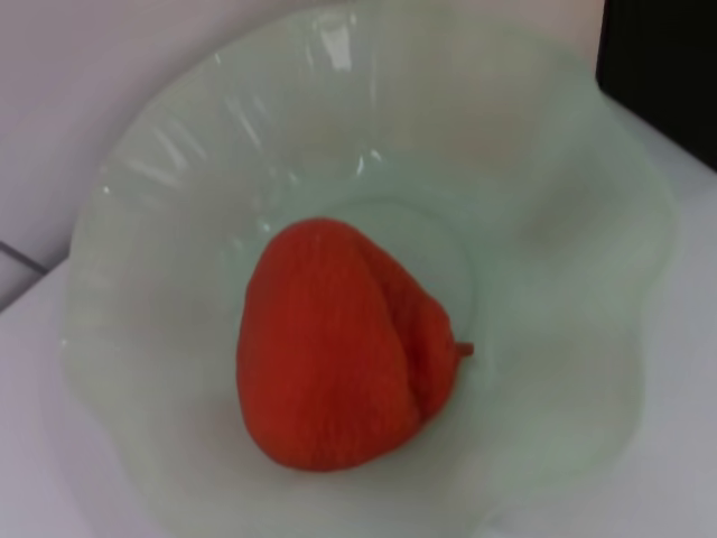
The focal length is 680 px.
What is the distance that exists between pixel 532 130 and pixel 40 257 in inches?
9.46

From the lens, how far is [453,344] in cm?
24.5

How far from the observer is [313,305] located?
212 millimetres

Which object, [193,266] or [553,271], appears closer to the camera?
[553,271]

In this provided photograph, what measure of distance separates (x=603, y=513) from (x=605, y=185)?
113 millimetres

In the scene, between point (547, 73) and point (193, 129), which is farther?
point (193, 129)

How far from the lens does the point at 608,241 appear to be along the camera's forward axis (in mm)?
232

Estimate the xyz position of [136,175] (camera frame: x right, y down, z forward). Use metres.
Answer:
(-0.088, -0.040, 0.281)

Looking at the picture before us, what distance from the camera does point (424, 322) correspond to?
0.246 metres

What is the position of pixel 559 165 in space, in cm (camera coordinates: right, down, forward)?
(7.7, -3.9, 25.3)

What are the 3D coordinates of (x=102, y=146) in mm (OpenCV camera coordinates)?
(-114, -58, 315)

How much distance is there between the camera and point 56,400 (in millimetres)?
300

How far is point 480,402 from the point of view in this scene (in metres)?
0.253

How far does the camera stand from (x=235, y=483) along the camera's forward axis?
0.240 m

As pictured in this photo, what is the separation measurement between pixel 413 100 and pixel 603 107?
0.270 feet

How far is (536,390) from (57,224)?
0.777 feet

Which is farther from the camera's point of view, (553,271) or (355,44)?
(355,44)

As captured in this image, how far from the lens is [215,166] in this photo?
0.967 ft

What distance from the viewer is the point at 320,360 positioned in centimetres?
21.0

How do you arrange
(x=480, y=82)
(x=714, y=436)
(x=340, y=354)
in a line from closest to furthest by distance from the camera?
(x=340, y=354) < (x=714, y=436) < (x=480, y=82)

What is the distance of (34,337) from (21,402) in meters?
0.030

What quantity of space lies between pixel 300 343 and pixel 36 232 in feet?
0.609

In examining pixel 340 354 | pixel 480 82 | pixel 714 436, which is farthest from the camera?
pixel 480 82
